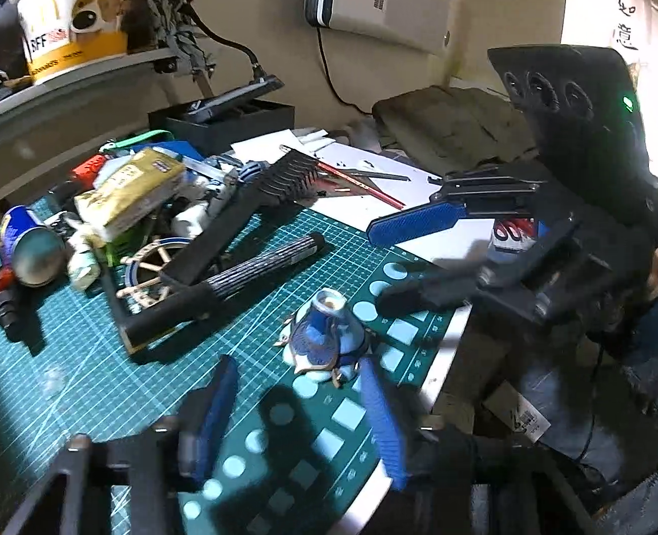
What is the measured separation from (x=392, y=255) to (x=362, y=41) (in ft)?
3.551

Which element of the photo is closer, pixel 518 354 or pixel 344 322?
pixel 344 322

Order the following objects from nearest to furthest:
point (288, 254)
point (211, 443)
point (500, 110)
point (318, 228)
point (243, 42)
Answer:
point (211, 443), point (288, 254), point (318, 228), point (243, 42), point (500, 110)

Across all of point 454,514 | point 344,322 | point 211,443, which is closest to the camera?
point 454,514

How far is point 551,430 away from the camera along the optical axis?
0.584 m

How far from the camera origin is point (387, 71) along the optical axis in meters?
1.171

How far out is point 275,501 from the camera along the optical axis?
0.097 meters

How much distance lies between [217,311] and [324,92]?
96.6 centimetres

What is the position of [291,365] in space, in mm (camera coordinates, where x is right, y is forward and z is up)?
(-18, 148, -48)

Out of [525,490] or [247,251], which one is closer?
[525,490]

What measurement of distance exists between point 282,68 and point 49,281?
0.790m

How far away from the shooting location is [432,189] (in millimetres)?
333

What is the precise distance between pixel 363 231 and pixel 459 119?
69.8 centimetres

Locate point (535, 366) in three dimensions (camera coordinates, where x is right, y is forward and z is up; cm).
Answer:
(51.2, 61.4, -22.8)

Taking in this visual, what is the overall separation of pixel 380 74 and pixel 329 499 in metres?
1.405

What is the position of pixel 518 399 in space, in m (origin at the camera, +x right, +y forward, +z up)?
(0.484, 0.631, -0.318)

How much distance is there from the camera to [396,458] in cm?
6.9

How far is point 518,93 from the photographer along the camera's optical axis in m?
0.129

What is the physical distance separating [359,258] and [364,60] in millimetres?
1115

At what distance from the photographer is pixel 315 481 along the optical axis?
4.17 inches

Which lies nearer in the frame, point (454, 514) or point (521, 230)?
point (454, 514)

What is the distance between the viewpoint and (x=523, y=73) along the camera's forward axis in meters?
0.112

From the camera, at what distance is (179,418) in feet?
0.233
